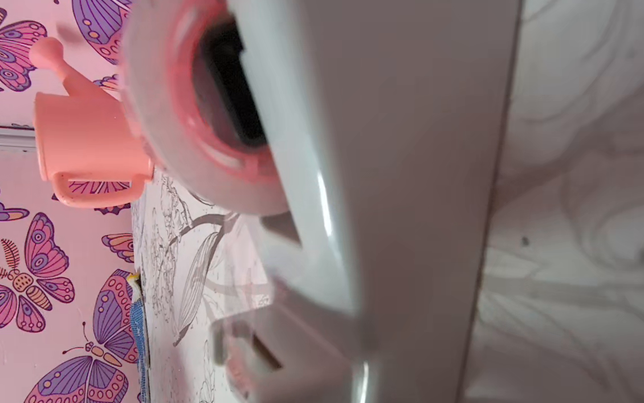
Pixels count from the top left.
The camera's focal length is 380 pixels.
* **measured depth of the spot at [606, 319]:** 2.4 inches
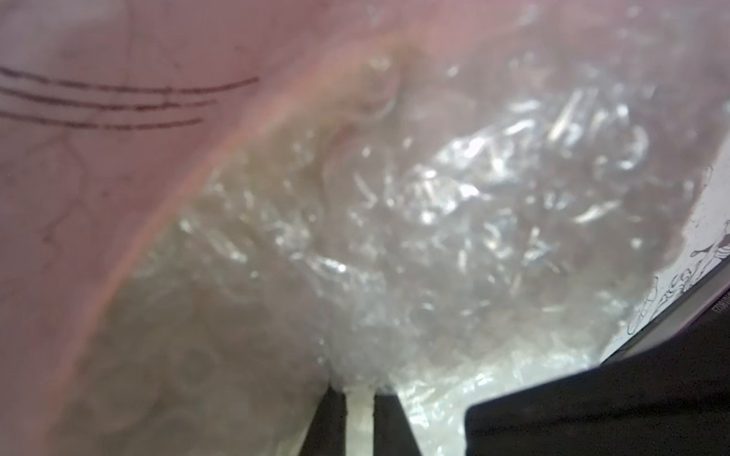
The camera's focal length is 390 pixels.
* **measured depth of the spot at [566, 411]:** 3.0 inches
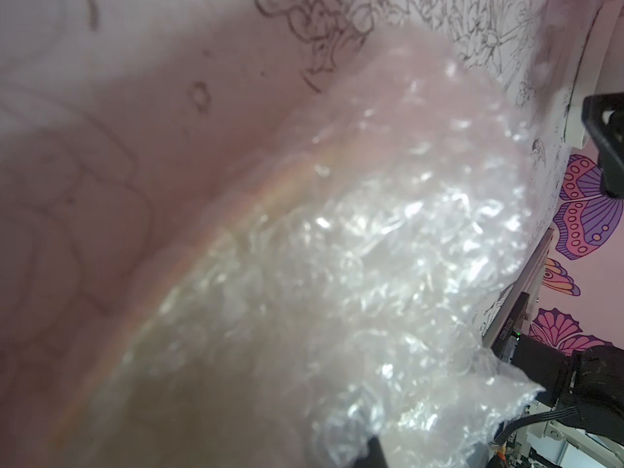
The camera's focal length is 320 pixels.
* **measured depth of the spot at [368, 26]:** 2.8 inches
